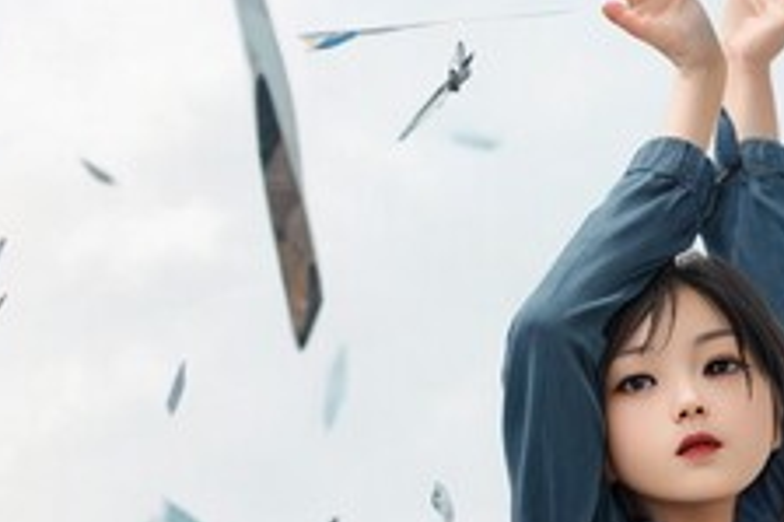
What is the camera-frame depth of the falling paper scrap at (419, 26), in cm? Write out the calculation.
Edges: (300, 43), (571, 12)
True span parallel to the image plane ≈ 39.1 cm
Span in the image = √((571 - 300)² + (43 - 12)²) = 273 px
Focal length ≈ 2550 px
Depth = focal length · true span / span in the image = 2550 · 39.1 / 273 = 365.2 cm
